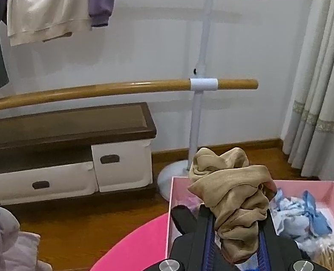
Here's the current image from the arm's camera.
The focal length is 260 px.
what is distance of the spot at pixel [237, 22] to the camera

The depth is 1.45 m.

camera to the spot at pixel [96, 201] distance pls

The depth is 1.51 m.

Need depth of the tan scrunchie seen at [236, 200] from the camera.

The camera is 0.11 m from the tan scrunchie seen at [236, 200].

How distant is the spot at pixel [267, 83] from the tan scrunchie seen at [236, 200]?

It's about 1.78 m.

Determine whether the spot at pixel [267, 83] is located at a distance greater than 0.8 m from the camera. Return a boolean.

true

